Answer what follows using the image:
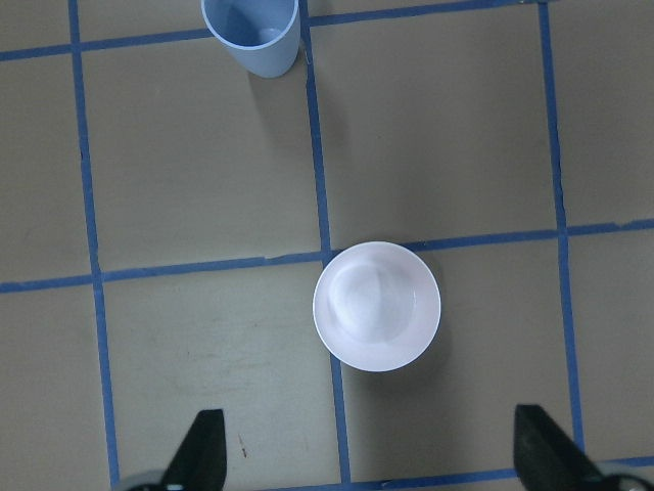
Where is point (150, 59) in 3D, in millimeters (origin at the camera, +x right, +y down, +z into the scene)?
(-186, -195, 493)

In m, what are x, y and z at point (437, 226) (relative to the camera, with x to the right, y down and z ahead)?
(0.111, -0.021, 0.486)

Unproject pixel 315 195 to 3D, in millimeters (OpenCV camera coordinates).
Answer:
(-15, -53, 489)

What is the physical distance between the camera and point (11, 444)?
497 millimetres

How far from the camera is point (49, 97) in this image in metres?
0.495

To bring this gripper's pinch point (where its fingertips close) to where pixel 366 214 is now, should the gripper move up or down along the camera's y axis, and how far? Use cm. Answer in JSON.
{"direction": "up", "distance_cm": 9.2}

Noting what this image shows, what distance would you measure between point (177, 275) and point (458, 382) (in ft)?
1.016

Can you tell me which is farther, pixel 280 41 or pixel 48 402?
pixel 48 402

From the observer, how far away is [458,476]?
486 mm

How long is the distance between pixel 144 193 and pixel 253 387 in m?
0.231

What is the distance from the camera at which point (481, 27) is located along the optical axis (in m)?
0.484

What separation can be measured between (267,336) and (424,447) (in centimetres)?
19.8

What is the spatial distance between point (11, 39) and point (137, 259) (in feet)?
0.879

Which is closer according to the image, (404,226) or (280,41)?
(280,41)

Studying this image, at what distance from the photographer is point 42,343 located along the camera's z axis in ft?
1.628

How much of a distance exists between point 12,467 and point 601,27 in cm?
76.4

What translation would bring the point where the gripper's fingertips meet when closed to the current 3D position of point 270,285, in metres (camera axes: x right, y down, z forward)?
(-0.074, -0.018, 0.330)

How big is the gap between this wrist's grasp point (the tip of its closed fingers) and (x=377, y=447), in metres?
0.361

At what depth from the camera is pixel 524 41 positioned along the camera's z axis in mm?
483

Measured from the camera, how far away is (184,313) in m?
0.493

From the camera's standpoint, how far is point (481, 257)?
19.08 inches

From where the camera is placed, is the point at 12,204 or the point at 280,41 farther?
the point at 12,204

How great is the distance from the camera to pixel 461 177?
1.592 feet

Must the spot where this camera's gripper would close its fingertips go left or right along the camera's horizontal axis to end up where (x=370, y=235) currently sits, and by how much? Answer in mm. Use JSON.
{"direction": "right", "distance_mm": 30}

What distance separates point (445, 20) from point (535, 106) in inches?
5.03
